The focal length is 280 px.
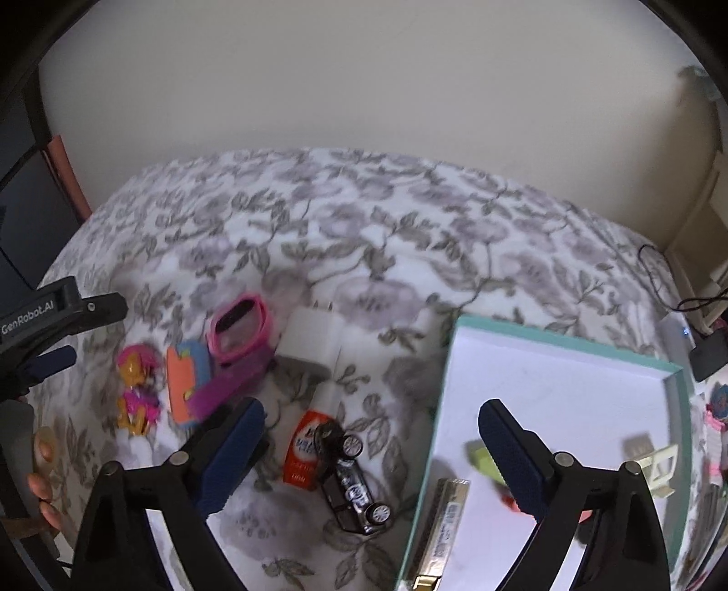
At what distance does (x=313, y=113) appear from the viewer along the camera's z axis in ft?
1.236

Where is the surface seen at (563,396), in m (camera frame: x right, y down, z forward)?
(0.158, 0.061, 0.182)

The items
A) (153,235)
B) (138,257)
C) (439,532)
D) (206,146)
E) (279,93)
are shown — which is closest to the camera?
(439,532)

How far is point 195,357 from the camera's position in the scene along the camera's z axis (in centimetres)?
19.1

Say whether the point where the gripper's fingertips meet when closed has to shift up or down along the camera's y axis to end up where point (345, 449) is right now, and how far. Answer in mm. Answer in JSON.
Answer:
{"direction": "down", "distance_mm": 29}

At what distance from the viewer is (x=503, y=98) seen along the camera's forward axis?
277 millimetres

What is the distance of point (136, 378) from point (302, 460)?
0.159 meters

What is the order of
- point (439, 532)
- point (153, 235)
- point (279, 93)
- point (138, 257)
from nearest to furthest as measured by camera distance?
point (439, 532)
point (138, 257)
point (153, 235)
point (279, 93)

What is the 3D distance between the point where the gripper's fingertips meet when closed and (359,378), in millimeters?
74

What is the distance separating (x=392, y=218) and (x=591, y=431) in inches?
11.47

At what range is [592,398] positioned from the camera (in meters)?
0.178

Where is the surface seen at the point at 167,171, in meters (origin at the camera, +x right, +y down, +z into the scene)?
(-0.468, -0.348, 0.455)

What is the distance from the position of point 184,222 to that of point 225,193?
0.257 ft

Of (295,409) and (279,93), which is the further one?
(279,93)

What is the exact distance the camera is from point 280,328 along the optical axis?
225 millimetres

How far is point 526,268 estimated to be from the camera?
256mm

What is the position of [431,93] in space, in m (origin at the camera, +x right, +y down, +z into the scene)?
(0.092, -0.338, 0.307)

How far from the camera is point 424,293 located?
0.790 ft

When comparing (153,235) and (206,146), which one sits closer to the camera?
(153,235)

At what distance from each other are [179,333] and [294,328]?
0.130 metres

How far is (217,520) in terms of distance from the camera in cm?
14.0

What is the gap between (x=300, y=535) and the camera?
0.140 meters

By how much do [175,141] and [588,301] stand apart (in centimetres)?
86.1

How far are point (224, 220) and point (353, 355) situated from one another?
257 millimetres

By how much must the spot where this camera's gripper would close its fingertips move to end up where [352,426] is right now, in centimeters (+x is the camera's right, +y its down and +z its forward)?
(-1.3, 3.6, 5.4)

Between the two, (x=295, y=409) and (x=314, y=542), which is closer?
(x=314, y=542)

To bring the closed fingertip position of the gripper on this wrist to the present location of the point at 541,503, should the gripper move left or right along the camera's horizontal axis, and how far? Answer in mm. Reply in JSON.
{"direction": "right", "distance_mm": 46}
